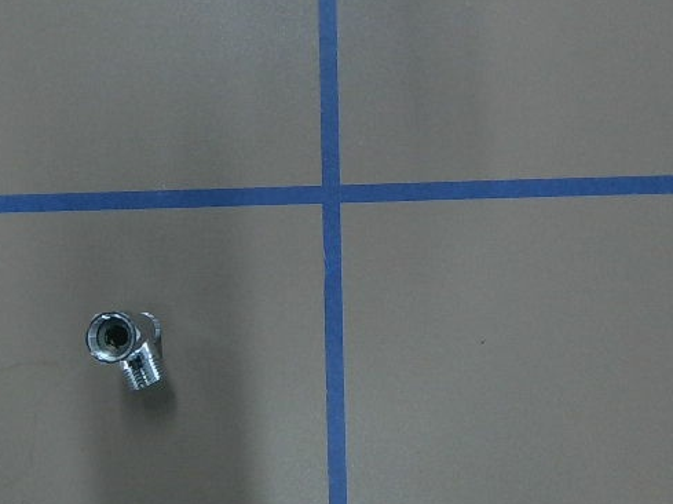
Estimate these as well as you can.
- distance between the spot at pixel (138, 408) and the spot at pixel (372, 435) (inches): 5.2
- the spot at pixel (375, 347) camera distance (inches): 14.0
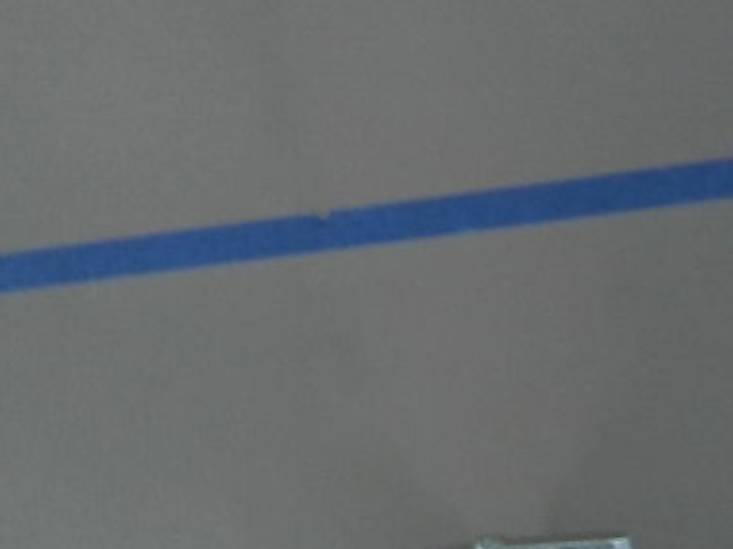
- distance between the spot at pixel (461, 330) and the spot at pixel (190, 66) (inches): 4.4
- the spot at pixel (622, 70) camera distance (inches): 10.1
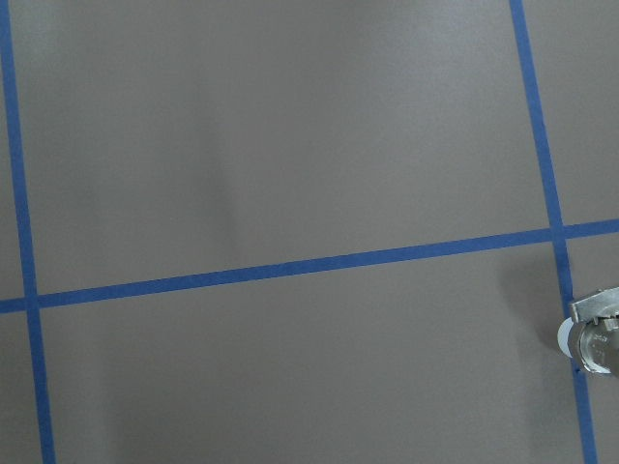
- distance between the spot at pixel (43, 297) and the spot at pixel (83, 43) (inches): 7.8
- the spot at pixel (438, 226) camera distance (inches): 13.4
